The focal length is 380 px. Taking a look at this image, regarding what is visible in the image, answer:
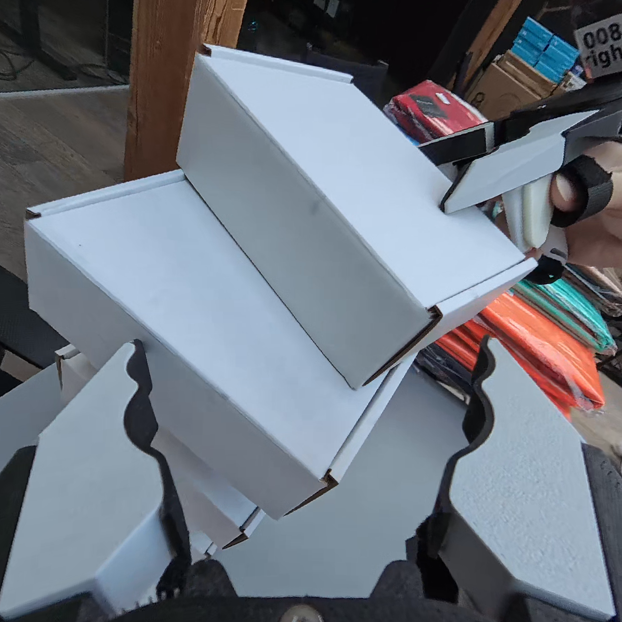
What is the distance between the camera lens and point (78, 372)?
0.21m

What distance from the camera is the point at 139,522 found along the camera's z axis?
0.06m

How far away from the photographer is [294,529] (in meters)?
0.46

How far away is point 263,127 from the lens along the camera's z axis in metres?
0.17

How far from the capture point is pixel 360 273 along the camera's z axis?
5.89 inches

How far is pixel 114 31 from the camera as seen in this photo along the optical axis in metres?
2.59

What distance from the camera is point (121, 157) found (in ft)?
6.95

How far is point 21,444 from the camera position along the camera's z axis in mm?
407

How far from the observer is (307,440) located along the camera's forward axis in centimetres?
13.8

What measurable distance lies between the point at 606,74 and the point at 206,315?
286mm

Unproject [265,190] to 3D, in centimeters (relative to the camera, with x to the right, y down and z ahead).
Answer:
(-2.0, -4.9, 17.1)

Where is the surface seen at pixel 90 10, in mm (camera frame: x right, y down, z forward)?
(-1624, -2158, 3147)

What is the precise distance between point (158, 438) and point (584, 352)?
82.6 centimetres

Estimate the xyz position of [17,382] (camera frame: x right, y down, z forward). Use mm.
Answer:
(-473, 119, 601)
